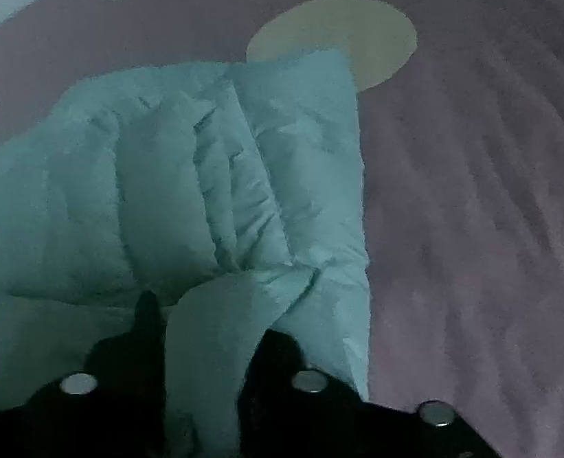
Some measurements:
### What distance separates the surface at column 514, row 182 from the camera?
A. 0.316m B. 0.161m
B. 0.161m

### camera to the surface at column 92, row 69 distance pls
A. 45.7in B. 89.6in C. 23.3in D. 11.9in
D. 11.9in

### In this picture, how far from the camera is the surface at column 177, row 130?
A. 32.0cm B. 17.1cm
B. 17.1cm

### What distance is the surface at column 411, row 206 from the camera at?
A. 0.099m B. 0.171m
B. 0.171m

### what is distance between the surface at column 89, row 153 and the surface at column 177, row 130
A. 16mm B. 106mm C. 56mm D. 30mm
C. 56mm

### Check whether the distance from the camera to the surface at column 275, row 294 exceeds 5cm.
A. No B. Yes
B. Yes

